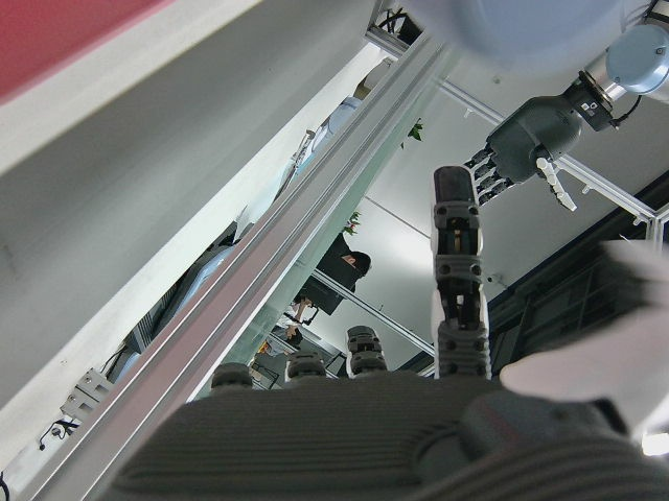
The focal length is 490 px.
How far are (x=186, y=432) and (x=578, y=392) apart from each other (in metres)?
0.08

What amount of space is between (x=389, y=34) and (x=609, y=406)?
1.14m

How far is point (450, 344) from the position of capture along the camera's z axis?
0.17m

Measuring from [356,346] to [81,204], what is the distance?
35.1 cm

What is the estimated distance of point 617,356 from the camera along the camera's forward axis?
0.12 m

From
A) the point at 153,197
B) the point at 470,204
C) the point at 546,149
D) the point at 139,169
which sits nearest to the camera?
the point at 470,204

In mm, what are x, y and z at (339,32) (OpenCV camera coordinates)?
(6, -397, 868)

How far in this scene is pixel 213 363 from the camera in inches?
12.08

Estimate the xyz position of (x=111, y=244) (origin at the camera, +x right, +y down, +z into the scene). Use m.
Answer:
(-0.261, -0.011, 0.563)

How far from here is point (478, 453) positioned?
0.07 meters

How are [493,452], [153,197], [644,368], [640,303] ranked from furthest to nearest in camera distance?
[153,197]
[640,303]
[644,368]
[493,452]

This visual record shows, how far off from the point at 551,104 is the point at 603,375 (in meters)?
0.74

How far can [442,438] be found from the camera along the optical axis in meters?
0.08

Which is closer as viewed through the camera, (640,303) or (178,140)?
(640,303)

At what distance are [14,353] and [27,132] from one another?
283 mm

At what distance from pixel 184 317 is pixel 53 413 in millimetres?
554

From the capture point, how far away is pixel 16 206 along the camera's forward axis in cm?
37.9

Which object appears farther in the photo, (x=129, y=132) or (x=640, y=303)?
(x=129, y=132)

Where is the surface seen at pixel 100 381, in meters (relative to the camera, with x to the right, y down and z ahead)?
(-0.369, 0.201, 0.761)

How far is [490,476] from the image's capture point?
6.2 cm

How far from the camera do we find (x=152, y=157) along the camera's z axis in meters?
0.53

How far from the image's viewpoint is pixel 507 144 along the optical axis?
2.695 ft

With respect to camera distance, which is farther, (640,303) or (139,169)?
(139,169)
